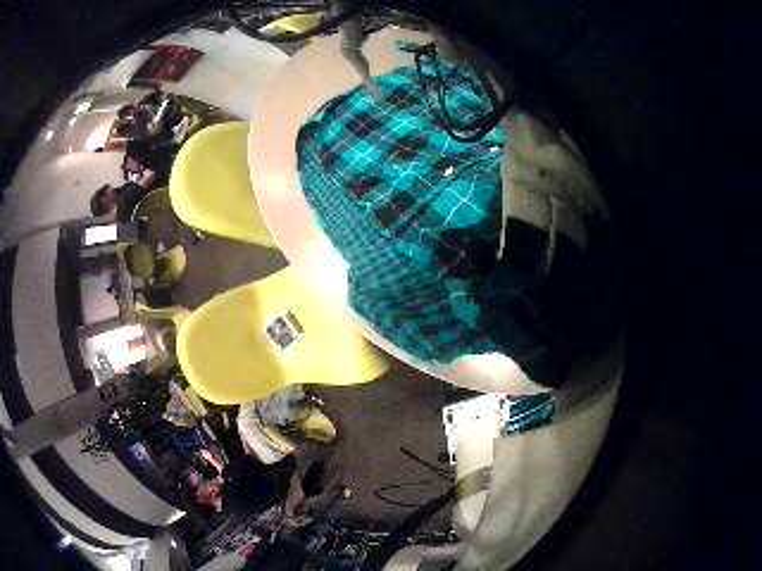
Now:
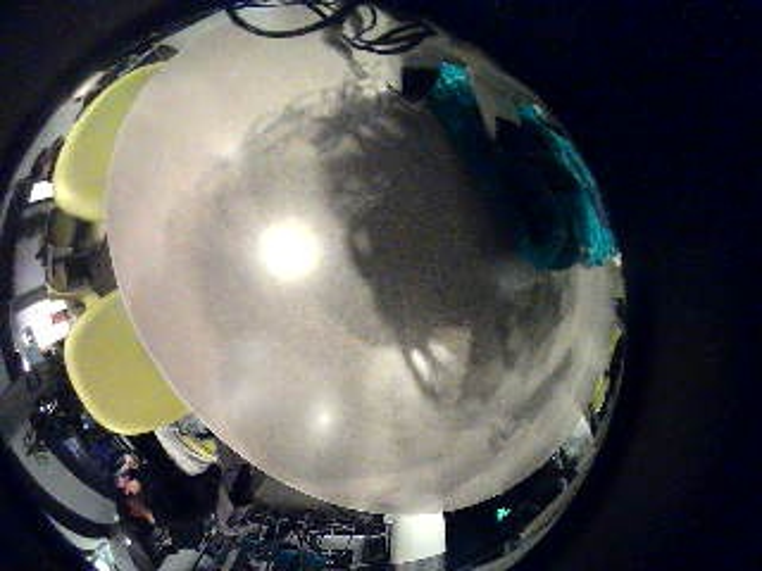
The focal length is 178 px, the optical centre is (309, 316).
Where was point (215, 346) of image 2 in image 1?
[339, 251]
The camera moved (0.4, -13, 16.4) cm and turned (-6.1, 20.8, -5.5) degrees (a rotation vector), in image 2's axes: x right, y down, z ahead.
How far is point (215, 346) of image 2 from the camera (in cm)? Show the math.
In image 1: (339, 251)
Lens distortion: too large to triangulate
Estimated depth ≈ 6.7 cm
